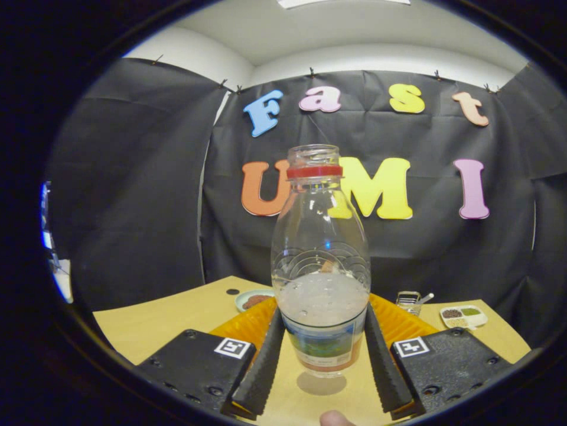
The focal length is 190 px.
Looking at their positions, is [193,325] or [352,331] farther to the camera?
[193,325]

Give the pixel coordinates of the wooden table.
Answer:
(176,326)

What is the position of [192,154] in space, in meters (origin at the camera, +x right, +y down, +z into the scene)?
(-0.620, -0.437, 1.127)

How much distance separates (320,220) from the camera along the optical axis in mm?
94

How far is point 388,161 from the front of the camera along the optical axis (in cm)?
69.7

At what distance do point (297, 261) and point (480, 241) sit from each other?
85.0 centimetres

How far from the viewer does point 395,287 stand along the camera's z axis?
61.1 cm

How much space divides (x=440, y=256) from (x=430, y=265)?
0.060 metres

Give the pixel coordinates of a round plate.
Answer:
[253, 300]

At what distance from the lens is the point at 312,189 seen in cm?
9.8

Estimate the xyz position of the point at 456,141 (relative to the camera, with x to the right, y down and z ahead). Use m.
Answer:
(0.744, -0.391, 0.546)

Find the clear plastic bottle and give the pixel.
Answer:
[320,261]

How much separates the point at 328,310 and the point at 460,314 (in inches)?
24.90

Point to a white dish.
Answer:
[462, 316]

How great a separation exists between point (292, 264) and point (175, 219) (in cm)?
113.5

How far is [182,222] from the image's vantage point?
1.057 m

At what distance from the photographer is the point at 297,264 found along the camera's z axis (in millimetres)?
95

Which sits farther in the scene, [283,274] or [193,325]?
[193,325]

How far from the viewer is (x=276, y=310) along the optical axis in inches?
4.59

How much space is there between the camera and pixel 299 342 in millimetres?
100

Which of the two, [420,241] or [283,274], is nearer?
[283,274]
